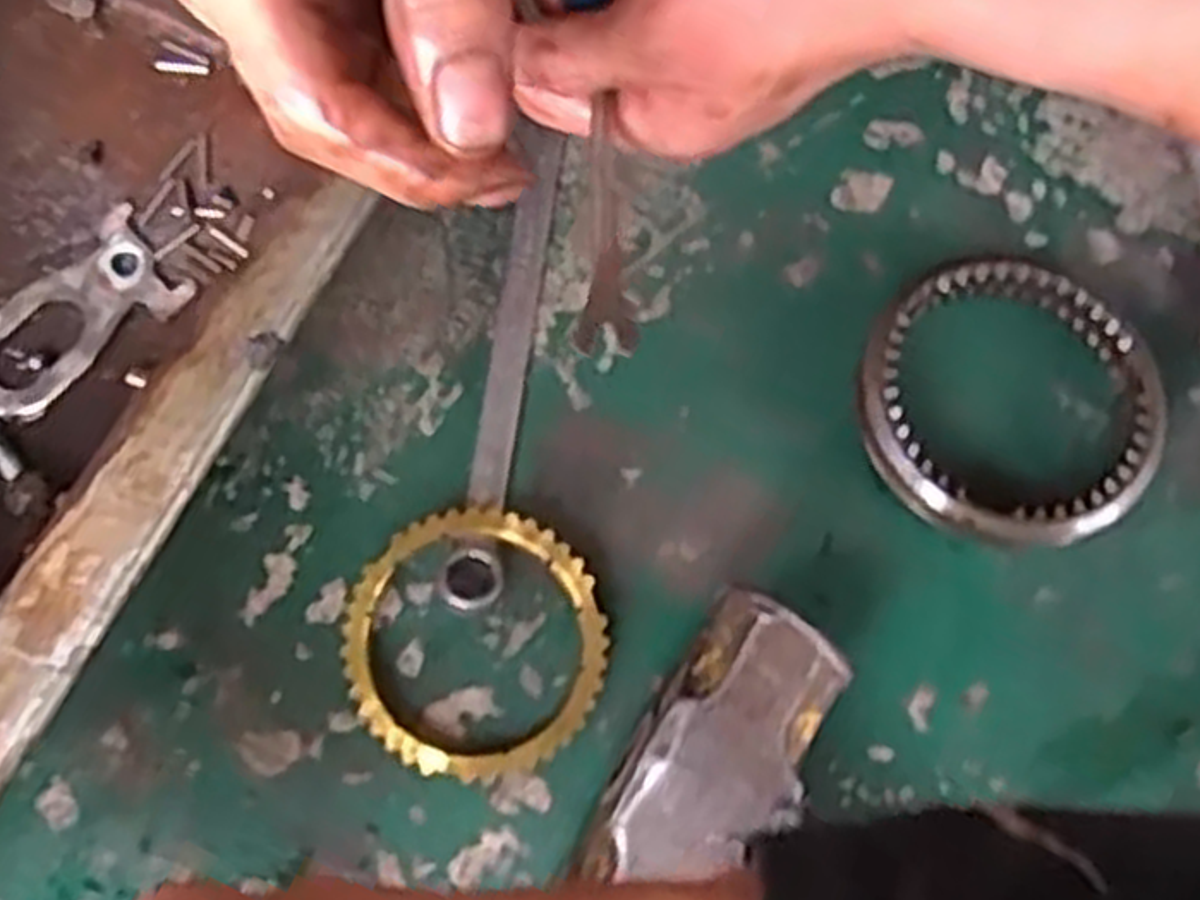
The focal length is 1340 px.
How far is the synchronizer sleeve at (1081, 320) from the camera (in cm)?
43.0
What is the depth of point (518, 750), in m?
0.396
